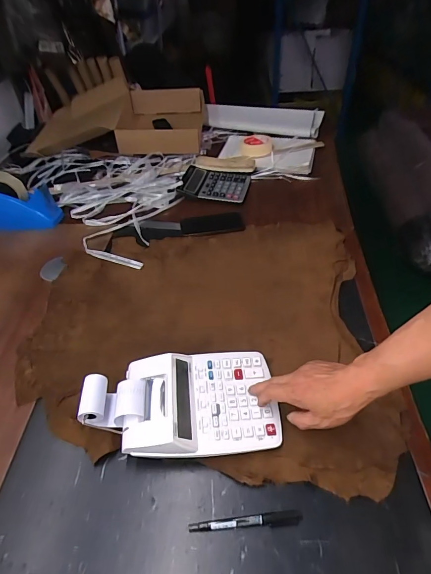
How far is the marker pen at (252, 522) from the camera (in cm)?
45.0
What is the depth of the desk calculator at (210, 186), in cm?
101.9
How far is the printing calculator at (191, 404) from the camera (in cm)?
52.9
